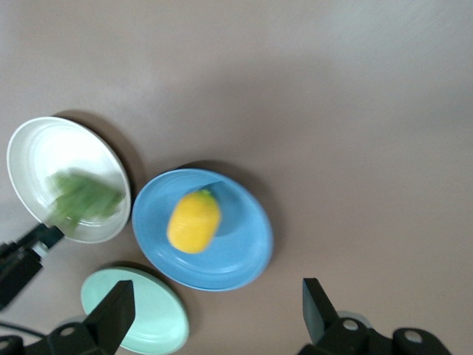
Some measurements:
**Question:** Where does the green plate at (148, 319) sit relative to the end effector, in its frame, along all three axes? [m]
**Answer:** left 0.148 m, then down 0.233 m, then forward 0.327 m

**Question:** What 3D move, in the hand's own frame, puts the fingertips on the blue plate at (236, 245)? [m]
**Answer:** right 0.011 m, then down 0.064 m, then forward 0.242 m

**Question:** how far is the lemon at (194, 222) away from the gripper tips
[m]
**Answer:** 0.177 m

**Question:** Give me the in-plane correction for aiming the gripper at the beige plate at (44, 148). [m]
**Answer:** left 0.275 m, then up 0.074 m

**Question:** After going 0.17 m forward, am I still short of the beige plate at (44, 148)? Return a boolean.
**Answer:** true

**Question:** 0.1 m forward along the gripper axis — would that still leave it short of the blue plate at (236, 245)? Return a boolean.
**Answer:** true

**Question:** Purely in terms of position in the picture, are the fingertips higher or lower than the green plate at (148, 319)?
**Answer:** higher

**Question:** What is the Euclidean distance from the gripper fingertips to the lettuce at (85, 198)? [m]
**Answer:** 0.344 m

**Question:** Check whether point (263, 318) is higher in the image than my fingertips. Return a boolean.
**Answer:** false

